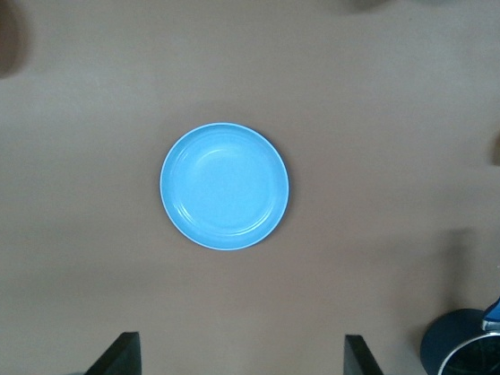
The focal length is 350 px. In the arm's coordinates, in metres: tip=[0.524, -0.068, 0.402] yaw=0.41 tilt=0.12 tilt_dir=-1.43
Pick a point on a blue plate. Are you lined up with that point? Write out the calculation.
Blue plate: pixel (225, 187)
Going straight down, the gripper lands at: (267, 195)
Error right in the image ≈ -0.067 m
Error up in the image ≈ 0.013 m
Image right, in the arm's axes = (cos(yaw), sin(yaw)) = (cos(0.41), sin(0.41)) = (0.917, 0.399)
Image up, in the arm's axes = (-sin(yaw), cos(yaw)) = (-0.399, 0.917)
Move = error right × image right + error up × image up = -0.067 × (0.917, 0.399) + 0.013 × (-0.399, 0.917) = (-0.067, -0.015) m
New position = tip + move = (0.524, -0.068) + (-0.067, -0.015) = (0.457, -0.083) m
Length of the move = √((-0.067)² + (-0.015)²) = 0.069 m
Lined up (within 0.02 m)? 0.069 ≥ 0.02, so no
